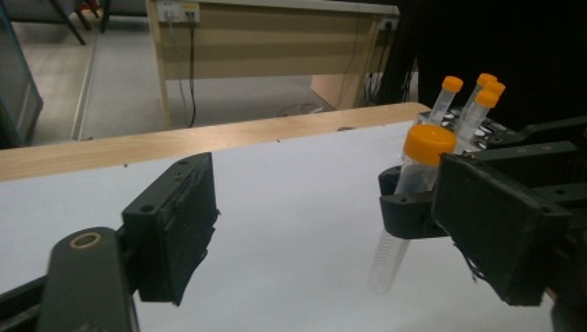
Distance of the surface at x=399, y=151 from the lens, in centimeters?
45.6 cm
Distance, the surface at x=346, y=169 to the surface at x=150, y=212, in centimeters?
35.0 cm
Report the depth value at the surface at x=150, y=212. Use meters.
0.067 m
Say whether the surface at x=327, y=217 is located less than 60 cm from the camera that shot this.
yep
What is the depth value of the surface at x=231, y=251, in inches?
10.9 in
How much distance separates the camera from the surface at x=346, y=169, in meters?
0.401 m
